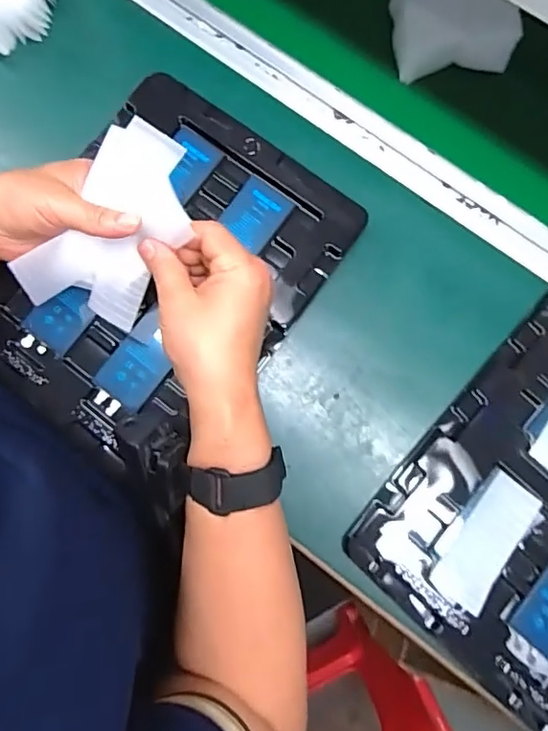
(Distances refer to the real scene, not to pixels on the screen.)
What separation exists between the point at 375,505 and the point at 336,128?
32.4 cm

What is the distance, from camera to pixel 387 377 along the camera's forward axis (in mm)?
464

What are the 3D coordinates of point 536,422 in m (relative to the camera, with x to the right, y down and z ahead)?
(0.203, 0.039, 0.457)

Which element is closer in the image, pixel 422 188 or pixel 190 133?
pixel 190 133

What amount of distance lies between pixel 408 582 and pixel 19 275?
359 mm

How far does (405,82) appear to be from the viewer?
1.565 feet

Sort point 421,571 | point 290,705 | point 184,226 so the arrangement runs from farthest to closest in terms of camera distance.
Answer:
1. point 421,571
2. point 290,705
3. point 184,226

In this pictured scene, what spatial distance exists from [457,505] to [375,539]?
0.224 ft

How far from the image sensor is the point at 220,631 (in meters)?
0.335

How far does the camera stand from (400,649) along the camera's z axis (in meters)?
0.851

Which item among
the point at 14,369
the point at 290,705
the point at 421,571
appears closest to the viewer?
the point at 290,705

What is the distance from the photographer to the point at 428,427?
45.7 centimetres

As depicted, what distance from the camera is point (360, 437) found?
0.456 m

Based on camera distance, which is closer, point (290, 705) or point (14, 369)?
point (290, 705)

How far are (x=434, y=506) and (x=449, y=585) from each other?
57 mm

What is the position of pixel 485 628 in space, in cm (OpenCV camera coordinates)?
(15.2, 18.7, 44.8)

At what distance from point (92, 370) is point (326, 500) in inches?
8.24

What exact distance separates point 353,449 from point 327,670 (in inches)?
28.14

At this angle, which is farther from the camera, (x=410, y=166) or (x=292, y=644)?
(x=410, y=166)

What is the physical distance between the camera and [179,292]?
320 millimetres

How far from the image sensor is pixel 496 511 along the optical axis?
1.485ft

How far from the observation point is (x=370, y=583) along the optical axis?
0.450 m

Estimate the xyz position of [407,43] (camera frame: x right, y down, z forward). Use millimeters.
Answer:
(120, -293, 462)
